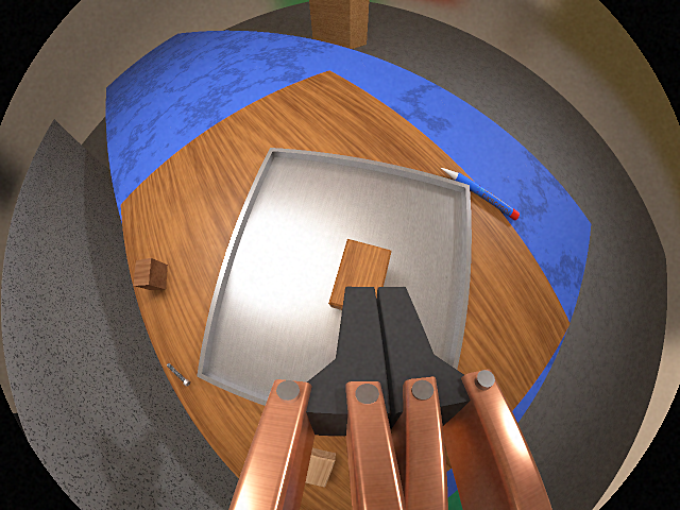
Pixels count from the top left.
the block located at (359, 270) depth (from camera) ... 0.147 m
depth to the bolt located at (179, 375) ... 0.160 m
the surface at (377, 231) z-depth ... 0.202 m
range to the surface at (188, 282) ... 0.193 m
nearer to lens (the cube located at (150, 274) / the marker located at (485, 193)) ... the cube
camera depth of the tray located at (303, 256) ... 0.196 m
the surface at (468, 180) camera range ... 0.209 m
